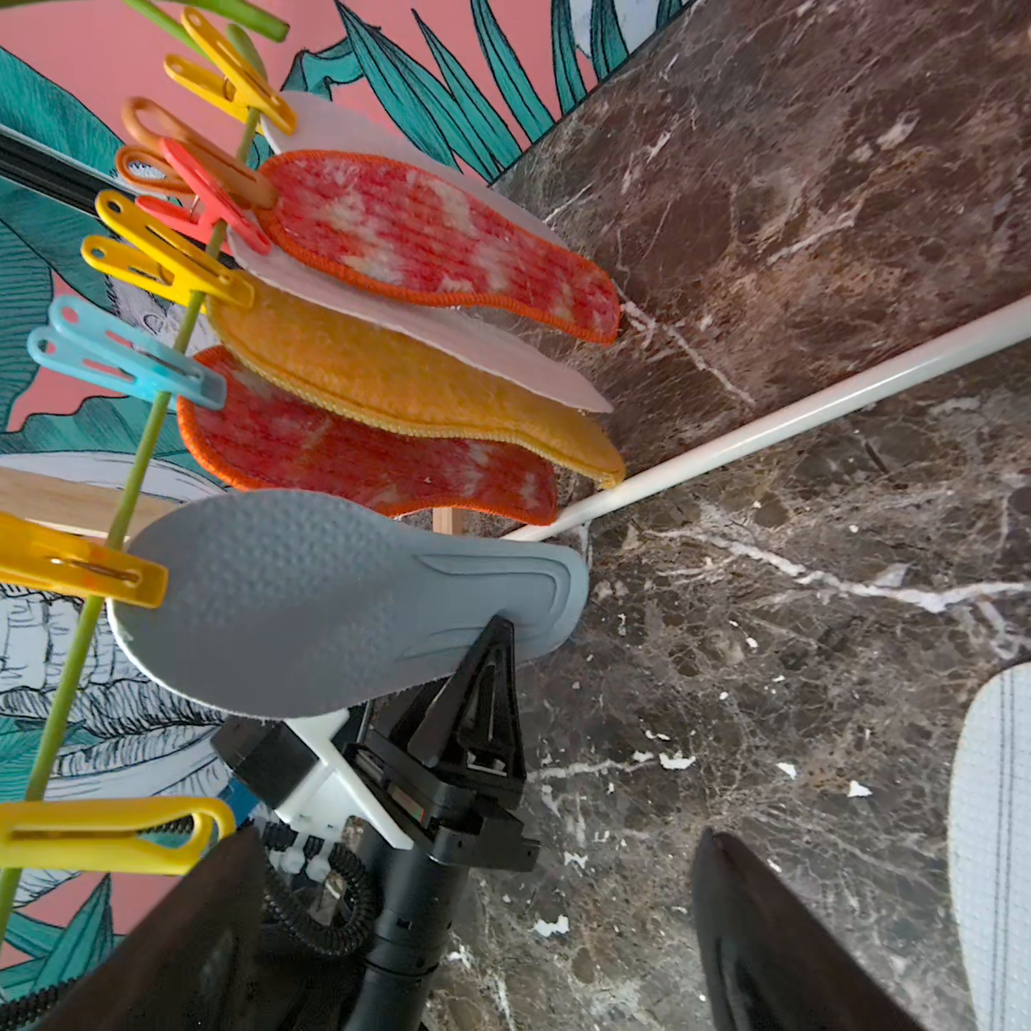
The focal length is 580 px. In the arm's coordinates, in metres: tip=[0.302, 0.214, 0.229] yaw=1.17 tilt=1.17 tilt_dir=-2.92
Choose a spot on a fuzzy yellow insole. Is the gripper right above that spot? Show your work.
Fuzzy yellow insole: at (344, 362)
Spot straight below the gripper: (944, 819)
Gap right in the picture ≈ -0.105 m
Gap up in the picture ≈ 0.161 m
Picture right, in the arm's axes = (cos(yaw), sin(yaw)) = (cos(1.17), sin(1.17)) = (0.390, 0.921)
Picture up, in the arm's axes = (-sin(yaw), cos(yaw)) = (-0.921, 0.390)
Move = gap right · picture right + gap up · picture up = -0.105 · (0.390, 0.921) + 0.161 · (-0.921, 0.390) = (-0.189, -0.034) m
Target = tip + move = (0.302, 0.214) + (-0.189, -0.034) = (0.113, 0.180) m
Distance to move = √((-0.189)² + (-0.034)²) = 0.192 m
Lined up (within 0.02 m)? 0.192 ≥ 0.02, so no
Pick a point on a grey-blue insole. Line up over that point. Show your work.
Grey-blue insole: at (326, 607)
Spot straight below the gripper: (944, 819)
Gap right in the picture ≈ -0.124 m
Gap up in the picture ≈ 0.069 m
Picture right, in the arm's axes = (cos(yaw), sin(yaw)) = (cos(1.17), sin(1.17)) = (0.390, 0.921)
Picture up, in the arm's axes = (-sin(yaw), cos(yaw)) = (-0.921, 0.390)
Move = gap right · picture right + gap up · picture up = -0.124 · (0.390, 0.921) + 0.069 · (-0.921, 0.390) = (-0.112, -0.087) m
Target = tip + move = (0.302, 0.214) + (-0.112, -0.087) = (0.190, 0.127) m
Distance to move = √((-0.112)² + (-0.087)²) = 0.142 m
Lined up before moving (within 0.02 m)? 0.142 ≥ 0.02, so no
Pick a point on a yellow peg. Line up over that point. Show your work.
Yellow peg: at (63, 825)
Spot straight below the gripper: (944, 819)
Gap right in the picture ≈ -0.114 m
Gap up in the picture ≈ 0.000 m
Picture right, in the arm's axes = (cos(yaw), sin(yaw)) = (cos(1.17), sin(1.17)) = (0.390, 0.921)
Picture up, in the arm's axes = (-sin(yaw), cos(yaw)) = (-0.921, 0.390)
Move = gap right · picture right + gap up · picture up = -0.114 · (0.390, 0.921) + 0.000 · (-0.921, 0.390) = (-0.044, -0.105) m
Target = tip + move = (0.302, 0.214) + (-0.044, -0.105) = (0.258, 0.109) m
Distance to move = √((-0.044)² + (-0.105)²) = 0.114 m
Lined up before moving (within 0.02 m)? 0.114 ≥ 0.02, so no
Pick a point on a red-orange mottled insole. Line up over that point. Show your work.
Red-orange mottled insole: at (269, 442)
Spot straight below the gripper: (944, 819)
Gap right in the picture ≈ -0.125 m
Gap up in the picture ≈ 0.127 m
Picture right, in the arm's axes = (cos(yaw), sin(yaw)) = (cos(1.17), sin(1.17)) = (0.390, 0.921)
Picture up, in the arm's axes = (-sin(yaw), cos(yaw)) = (-0.921, 0.390)
Move = gap right · picture right + gap up · picture up = -0.125 · (0.390, 0.921) + 0.127 · (-0.921, 0.390) = (-0.166, -0.066) m
Target = tip + move = (0.302, 0.214) + (-0.166, -0.066) = (0.136, 0.148) m
Distance to move = √((-0.166)² + (-0.066)²) = 0.179 m
Lined up before moving (within 0.02 m)? 0.179 ≥ 0.02, so no
